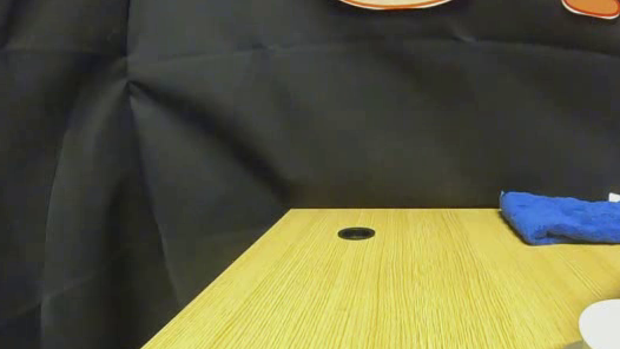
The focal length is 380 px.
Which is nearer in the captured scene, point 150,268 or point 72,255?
point 72,255

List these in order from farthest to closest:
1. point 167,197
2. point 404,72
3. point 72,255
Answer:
point 167,197 → point 404,72 → point 72,255

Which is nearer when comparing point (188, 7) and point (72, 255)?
point (72, 255)

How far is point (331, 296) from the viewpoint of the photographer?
0.374 metres

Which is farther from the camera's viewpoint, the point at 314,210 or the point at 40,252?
the point at 314,210

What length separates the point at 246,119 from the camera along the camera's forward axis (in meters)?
0.633

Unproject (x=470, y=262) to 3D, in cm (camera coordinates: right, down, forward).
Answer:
(19.9, 11.9, 42.4)

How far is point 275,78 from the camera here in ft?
2.013

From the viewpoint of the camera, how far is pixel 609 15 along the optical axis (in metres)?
0.444

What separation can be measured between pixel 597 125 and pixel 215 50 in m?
0.676

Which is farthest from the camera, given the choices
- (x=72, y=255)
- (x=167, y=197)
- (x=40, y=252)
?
(x=167, y=197)

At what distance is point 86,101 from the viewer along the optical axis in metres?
0.495

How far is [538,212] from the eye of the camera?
1.619 ft

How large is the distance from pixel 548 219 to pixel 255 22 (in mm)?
579

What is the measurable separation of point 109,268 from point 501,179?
67.0 centimetres

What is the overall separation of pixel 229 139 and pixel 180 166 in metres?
0.101

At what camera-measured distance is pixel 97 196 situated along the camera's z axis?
0.517m

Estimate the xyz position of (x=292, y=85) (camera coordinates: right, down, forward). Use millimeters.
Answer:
(-29, -169, 614)

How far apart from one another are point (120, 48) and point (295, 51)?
0.298m

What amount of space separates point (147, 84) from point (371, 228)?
472 millimetres

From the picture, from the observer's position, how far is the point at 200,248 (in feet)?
2.211

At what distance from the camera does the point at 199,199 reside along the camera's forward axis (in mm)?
654

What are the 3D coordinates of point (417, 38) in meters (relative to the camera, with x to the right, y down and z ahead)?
(0.167, -0.254, 0.556)
